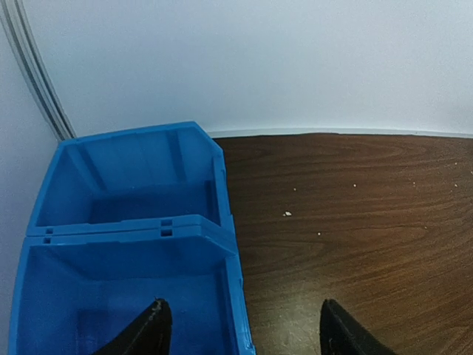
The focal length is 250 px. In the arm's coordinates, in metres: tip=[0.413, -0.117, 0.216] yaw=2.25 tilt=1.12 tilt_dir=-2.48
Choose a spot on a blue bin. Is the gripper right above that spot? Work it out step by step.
Blue bin: at (117, 181)
Spot straight below the gripper: (237, 342)
Offset right in the image ≈ -0.196 m
Offset up in the image ≈ 0.215 m
Image right, in the arm's axes = (cos(yaw), sin(yaw)) = (cos(2.25), sin(2.25)) = (-0.628, 0.778)
Image up, in the arm's axes = (-sin(yaw), cos(yaw)) = (-0.778, -0.628)
Move = offset right × image right + offset up × image up = -0.196 × (-0.628, 0.778) + 0.215 × (-0.778, -0.628) = (-0.044, -0.288) m
Goal = tip + move = (0.413, -0.117) + (-0.044, -0.288) = (0.369, -0.405) m
Distance to move = √((-0.044)² + (-0.288)²) = 0.291 m
Lined up (within 0.02 m)? 0.291 ≥ 0.02, so no
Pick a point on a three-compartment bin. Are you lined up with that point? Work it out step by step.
Three-compartment bin: at (130, 227)
Spot straight below the gripper: (237, 342)
Offset right in the image ≈ -0.105 m
Offset up in the image ≈ 0.088 m
Image right, in the arm's axes = (cos(yaw), sin(yaw)) = (cos(2.25), sin(2.25)) = (-0.628, 0.778)
Image up, in the arm's axes = (-sin(yaw), cos(yaw)) = (-0.778, -0.628)
Move = offset right × image right + offset up × image up = -0.105 × (-0.628, 0.778) + 0.088 × (-0.778, -0.628) = (-0.003, -0.137) m
Goal = tip + move = (0.413, -0.117) + (-0.003, -0.137) = (0.410, -0.254) m
Distance to move = √((-0.003)² + (-0.137)²) = 0.137 m
Lined up (within 0.02 m)? 0.137 ≥ 0.02, so no
